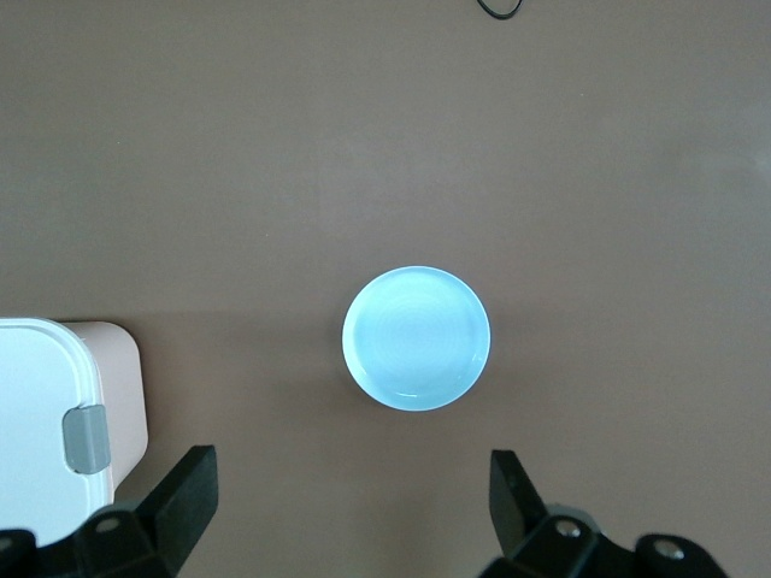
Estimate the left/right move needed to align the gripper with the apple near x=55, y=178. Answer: not found
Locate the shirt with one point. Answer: not in the image
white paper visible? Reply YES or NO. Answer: NO
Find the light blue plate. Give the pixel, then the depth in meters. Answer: x=416, y=337, 0.59 m
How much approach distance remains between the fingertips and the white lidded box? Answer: around 0.27 m
